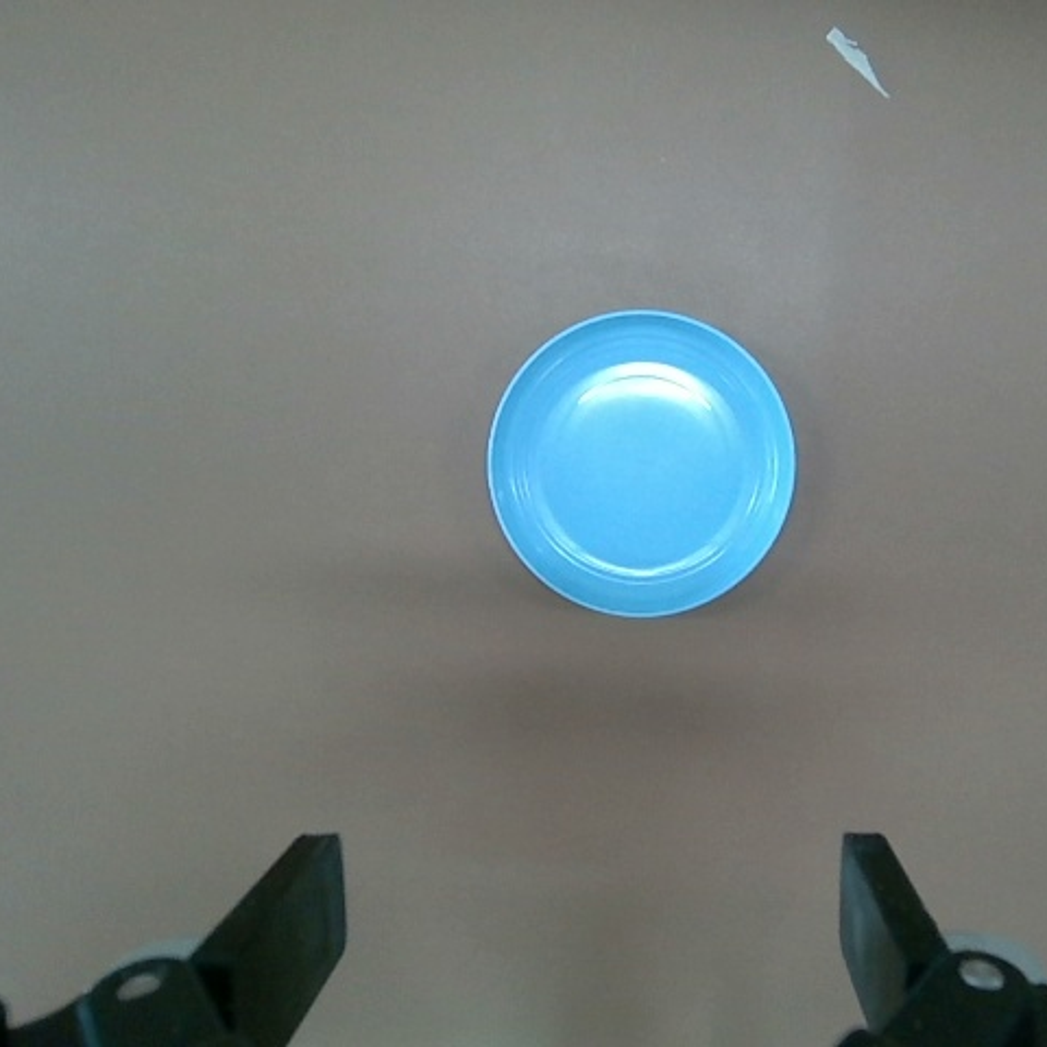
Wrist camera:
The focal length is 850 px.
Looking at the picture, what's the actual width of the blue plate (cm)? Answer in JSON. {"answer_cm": 19.9}
